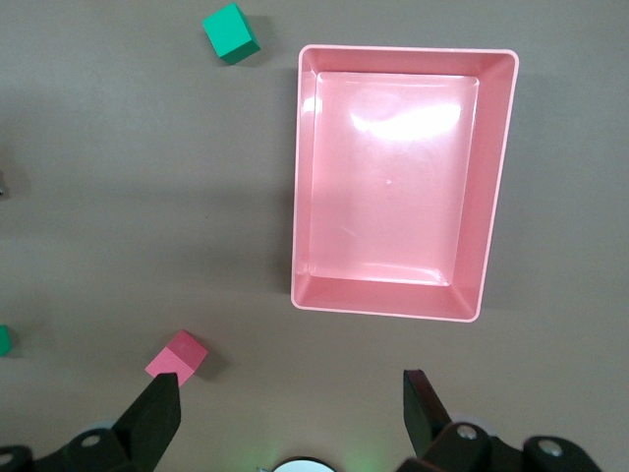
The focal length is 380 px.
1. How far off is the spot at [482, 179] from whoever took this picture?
around 48.2 centimetres
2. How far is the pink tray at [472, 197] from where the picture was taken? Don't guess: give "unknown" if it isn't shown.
around 51.0 centimetres
